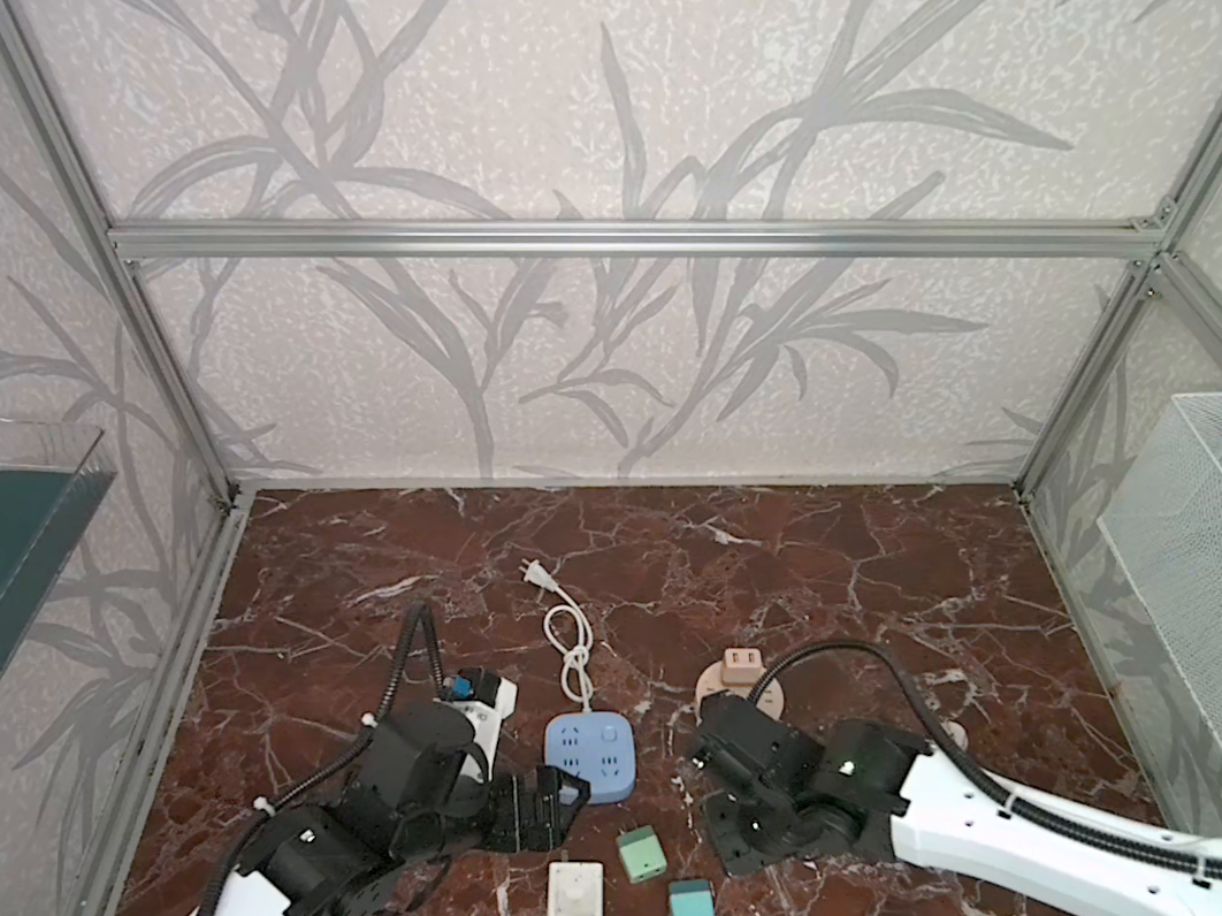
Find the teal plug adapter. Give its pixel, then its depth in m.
(694, 903), 0.839 m
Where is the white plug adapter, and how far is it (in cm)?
(575, 894), 83.9 cm
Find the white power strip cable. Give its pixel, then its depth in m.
(569, 628), 1.081 m
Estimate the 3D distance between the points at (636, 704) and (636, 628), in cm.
11.2
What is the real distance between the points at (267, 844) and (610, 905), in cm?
41.8
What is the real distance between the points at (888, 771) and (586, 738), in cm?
45.5
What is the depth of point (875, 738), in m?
0.564
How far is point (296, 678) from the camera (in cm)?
103.7
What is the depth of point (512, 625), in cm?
108.9
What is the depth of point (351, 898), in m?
0.538
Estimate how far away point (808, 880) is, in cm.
87.8
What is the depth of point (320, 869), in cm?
54.1
